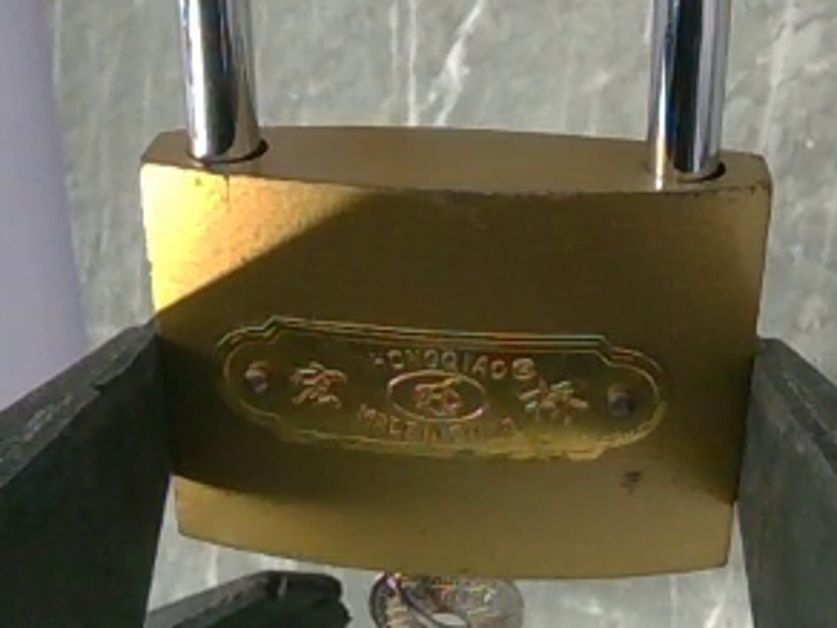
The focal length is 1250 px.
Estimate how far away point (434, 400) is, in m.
0.134
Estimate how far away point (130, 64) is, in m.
0.698
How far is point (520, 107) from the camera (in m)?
0.462
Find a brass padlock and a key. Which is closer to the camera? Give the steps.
Brass padlock: at (457, 385), depth: about 13.3 cm
Key: at (448, 612), depth: about 15.7 cm
Depths: 13.3 < 15.7
Closer to the camera: brass padlock
